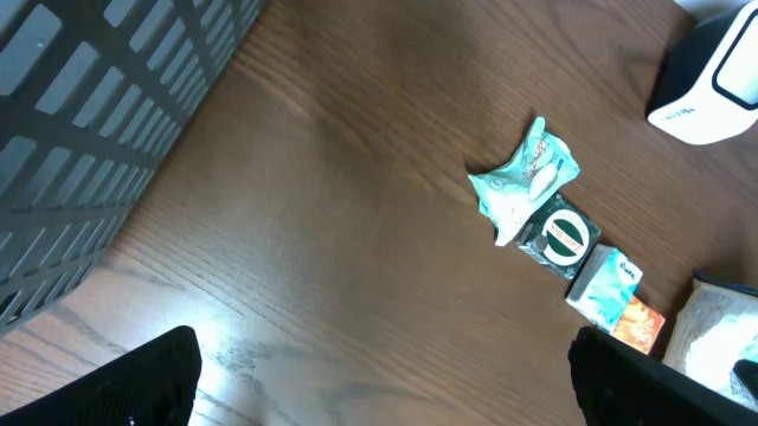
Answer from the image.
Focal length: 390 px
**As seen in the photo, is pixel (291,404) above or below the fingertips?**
Below

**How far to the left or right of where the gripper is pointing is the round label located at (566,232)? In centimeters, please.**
Right by 18.4cm

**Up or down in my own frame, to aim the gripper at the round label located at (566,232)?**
Down

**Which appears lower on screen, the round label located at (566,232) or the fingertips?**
The fingertips

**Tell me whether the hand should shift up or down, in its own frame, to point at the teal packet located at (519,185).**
Down

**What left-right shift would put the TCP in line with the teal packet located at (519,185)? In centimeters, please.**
Right by 13.0cm

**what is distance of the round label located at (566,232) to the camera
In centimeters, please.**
38.2cm

